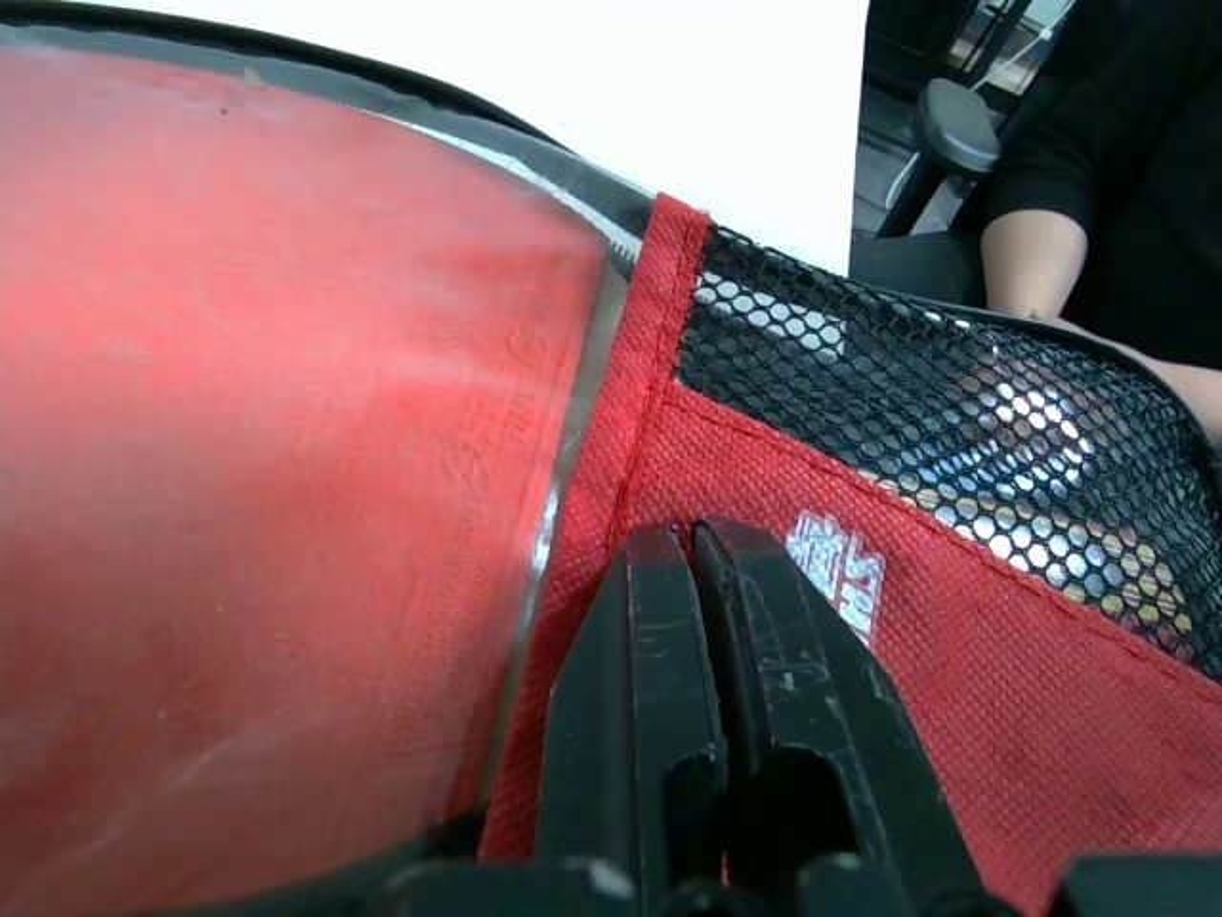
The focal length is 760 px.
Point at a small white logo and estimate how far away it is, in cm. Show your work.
Pixel: (833, 558)
Endpoints: (801, 517), (878, 606)
Size in pixels = sqrt((878 - 801)**2 + (606 - 517)**2) = 118 px
True size ~ 1.7 cm
Depth = focal length * true size / size in pixels = 760 * 1.7 / 118 = 10.9 cm
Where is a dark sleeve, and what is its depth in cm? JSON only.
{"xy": [1083, 157], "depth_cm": 77.0}
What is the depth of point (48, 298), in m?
0.103
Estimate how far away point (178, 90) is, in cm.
12.9
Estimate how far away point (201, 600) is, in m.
0.088
